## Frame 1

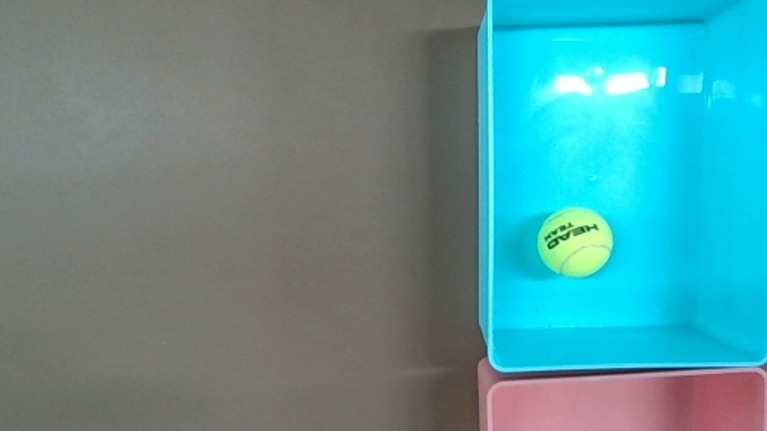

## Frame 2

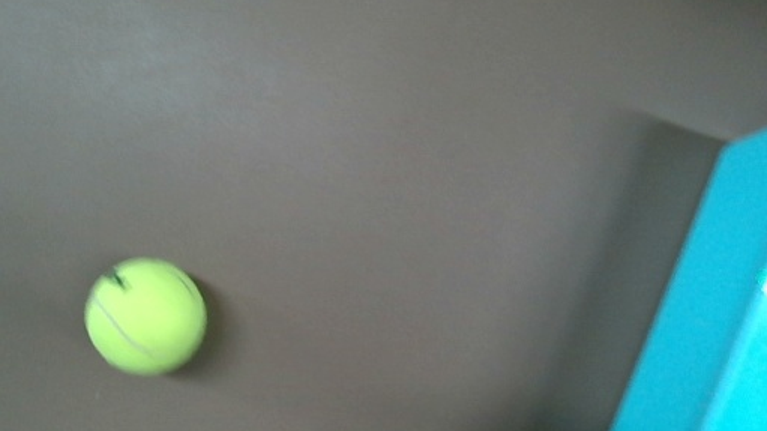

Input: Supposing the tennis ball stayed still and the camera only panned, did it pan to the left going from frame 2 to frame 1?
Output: yes
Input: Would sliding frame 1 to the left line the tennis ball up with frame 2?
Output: yes
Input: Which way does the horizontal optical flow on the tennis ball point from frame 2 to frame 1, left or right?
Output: right
